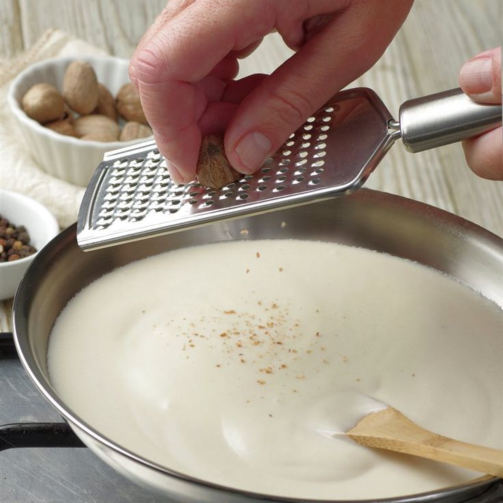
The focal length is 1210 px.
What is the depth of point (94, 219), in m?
0.48
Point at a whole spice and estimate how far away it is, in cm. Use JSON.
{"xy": [214, 164], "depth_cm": 46.8}
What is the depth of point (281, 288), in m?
0.54
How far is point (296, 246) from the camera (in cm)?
56.5
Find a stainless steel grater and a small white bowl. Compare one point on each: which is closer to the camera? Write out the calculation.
Stainless steel grater: pixel (282, 177), depth ≈ 46.0 cm
Small white bowl: pixel (54, 143), depth ≈ 68.3 cm
Comparison: 46.0 < 68.3
Closer to the camera: stainless steel grater
